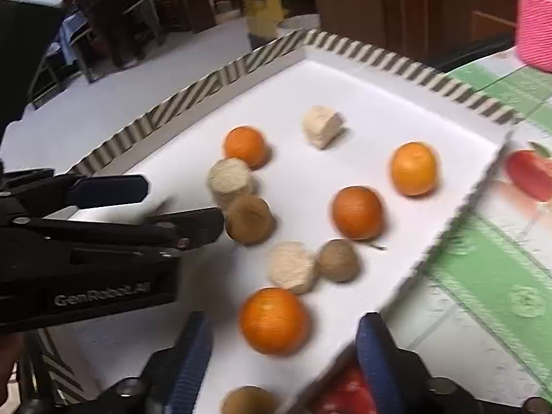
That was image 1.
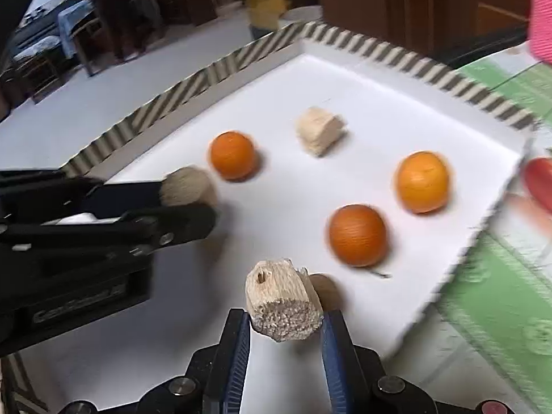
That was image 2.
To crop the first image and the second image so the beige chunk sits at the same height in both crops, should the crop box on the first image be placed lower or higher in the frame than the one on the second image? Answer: Higher
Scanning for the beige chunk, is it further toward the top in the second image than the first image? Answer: No
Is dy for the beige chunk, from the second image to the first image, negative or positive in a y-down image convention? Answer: Negative
